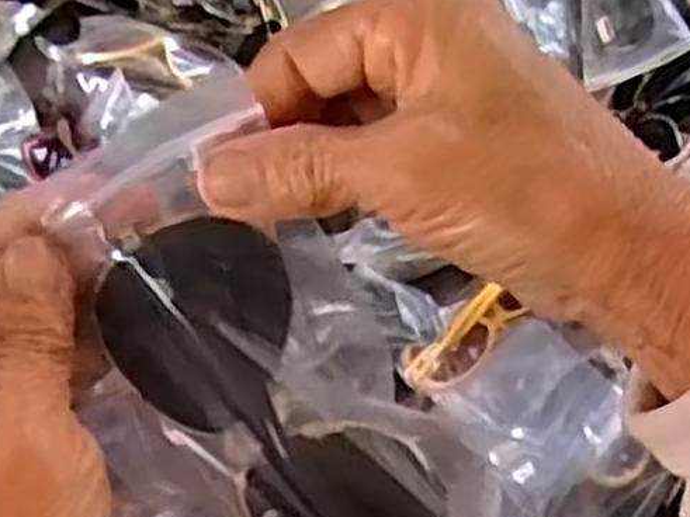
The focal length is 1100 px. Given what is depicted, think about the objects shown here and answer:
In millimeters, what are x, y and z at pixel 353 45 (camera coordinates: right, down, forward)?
(2, -51, 270)

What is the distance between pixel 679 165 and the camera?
0.760 m

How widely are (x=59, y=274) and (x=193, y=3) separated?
2.418 ft

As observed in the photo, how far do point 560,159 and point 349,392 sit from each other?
554mm

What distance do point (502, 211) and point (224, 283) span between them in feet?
0.269

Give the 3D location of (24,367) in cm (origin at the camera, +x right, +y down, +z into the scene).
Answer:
(-7.2, 2.5, 26.0)

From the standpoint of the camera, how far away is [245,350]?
291 millimetres

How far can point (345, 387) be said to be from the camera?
78.7 centimetres

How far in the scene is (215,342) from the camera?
0.932ft

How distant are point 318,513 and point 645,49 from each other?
0.605 metres

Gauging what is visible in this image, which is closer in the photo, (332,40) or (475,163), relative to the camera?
(475,163)

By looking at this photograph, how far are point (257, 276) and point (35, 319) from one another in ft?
0.190

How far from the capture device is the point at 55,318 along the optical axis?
0.271 metres

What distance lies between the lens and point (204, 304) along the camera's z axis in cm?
28.9

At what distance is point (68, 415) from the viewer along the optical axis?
10.28 inches

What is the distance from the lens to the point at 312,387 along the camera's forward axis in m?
0.780

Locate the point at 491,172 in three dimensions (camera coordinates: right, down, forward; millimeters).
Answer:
(33, -19, 246)

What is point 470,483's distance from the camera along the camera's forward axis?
758mm

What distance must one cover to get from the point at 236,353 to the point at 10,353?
56mm
